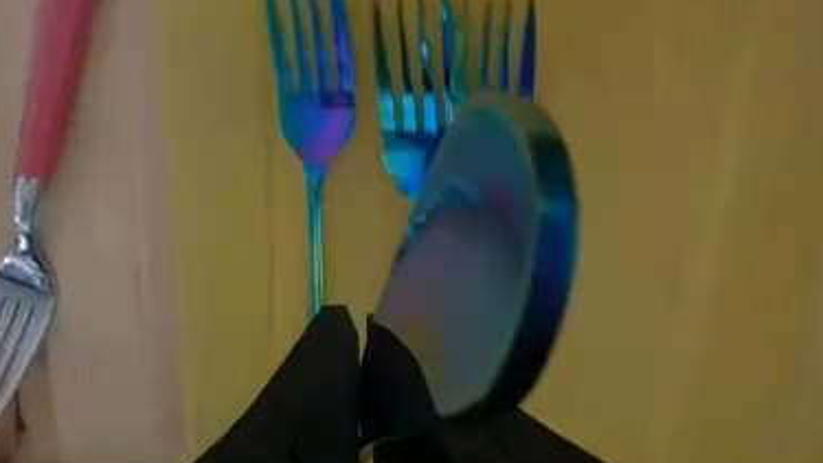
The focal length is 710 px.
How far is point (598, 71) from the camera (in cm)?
21.2
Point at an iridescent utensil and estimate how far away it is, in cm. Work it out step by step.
Location: (314, 95)
Endpoints: (286, 136), (351, 128)
Span in the image = √((351 − 286)² + (136 − 128)²) = 65 px
True span ≈ 2.1 cm
Depth = focal length × true span ÷ span in the image = 710 × 2.1 ÷ 65 = 22.9 cm
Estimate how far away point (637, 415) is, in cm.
24.6
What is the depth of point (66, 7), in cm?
23.0
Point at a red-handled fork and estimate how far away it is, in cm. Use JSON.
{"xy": [18, 308], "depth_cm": 27.6}
